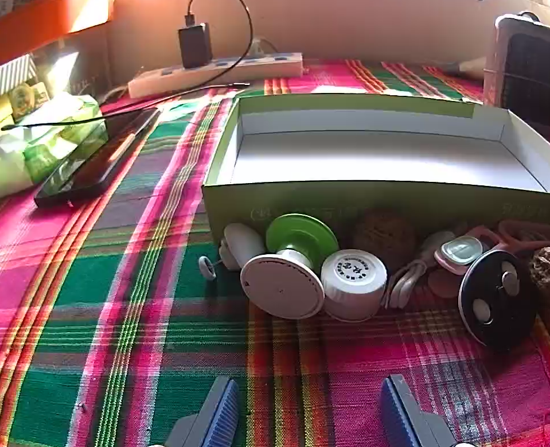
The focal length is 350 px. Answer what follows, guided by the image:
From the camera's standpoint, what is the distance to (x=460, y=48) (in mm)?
542

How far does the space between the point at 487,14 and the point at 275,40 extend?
39.7 cm

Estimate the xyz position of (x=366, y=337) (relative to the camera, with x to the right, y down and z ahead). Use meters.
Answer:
(0.036, 0.045, 0.132)

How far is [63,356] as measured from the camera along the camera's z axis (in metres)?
0.136

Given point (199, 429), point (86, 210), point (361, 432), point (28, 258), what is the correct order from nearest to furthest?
point (199, 429)
point (361, 432)
point (28, 258)
point (86, 210)

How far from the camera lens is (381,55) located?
576 millimetres

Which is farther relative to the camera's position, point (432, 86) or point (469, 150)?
point (432, 86)

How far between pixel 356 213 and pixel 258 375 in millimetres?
88

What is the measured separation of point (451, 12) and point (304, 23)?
26.5 centimetres

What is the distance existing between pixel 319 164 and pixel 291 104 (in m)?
0.070

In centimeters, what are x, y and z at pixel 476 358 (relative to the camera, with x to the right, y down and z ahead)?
(8.1, 5.1, 11.8)

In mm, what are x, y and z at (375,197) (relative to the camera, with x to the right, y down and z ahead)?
(47, -13, 161)

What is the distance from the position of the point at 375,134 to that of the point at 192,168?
0.486 ft

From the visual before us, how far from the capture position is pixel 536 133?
0.220 metres

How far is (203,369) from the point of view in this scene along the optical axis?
5.01 inches

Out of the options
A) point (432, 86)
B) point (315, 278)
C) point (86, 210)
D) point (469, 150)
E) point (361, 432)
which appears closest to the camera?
point (361, 432)

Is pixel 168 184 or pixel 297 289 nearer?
pixel 297 289

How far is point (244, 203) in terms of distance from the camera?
168mm

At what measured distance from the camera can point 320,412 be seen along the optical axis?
0.109m

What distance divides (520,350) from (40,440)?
21.0 centimetres

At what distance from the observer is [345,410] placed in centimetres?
10.8

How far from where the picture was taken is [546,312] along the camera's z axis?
13.1cm

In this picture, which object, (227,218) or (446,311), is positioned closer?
(446,311)
